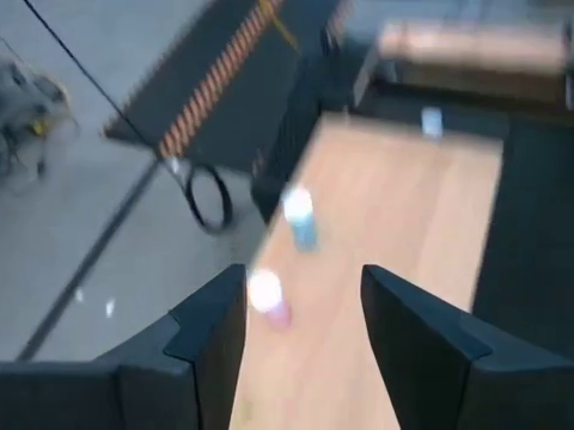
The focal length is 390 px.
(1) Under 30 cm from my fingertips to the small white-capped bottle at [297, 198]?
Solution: yes
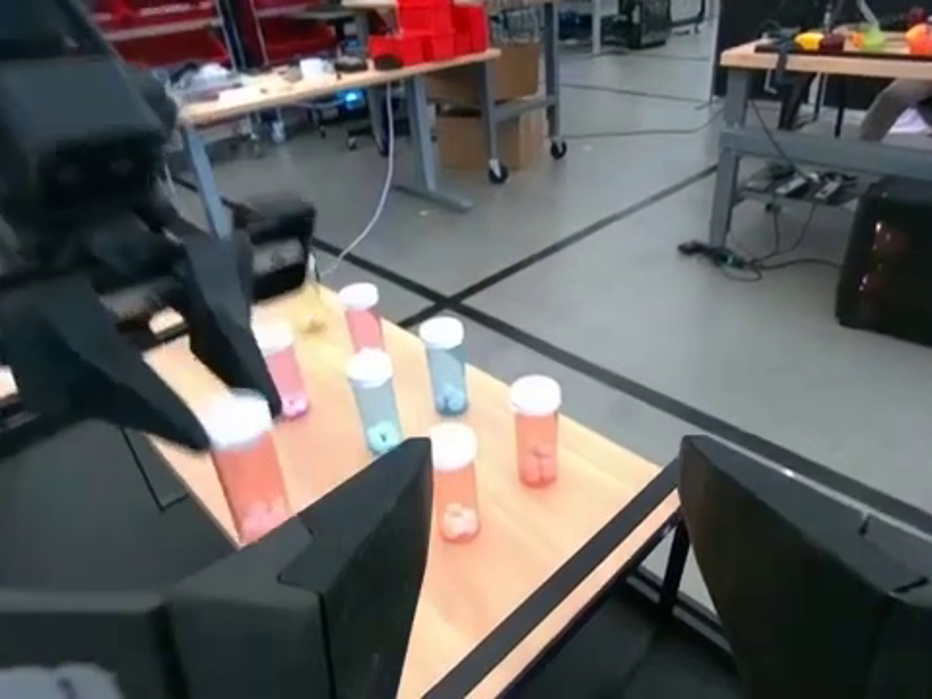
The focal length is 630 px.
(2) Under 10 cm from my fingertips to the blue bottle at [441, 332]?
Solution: no
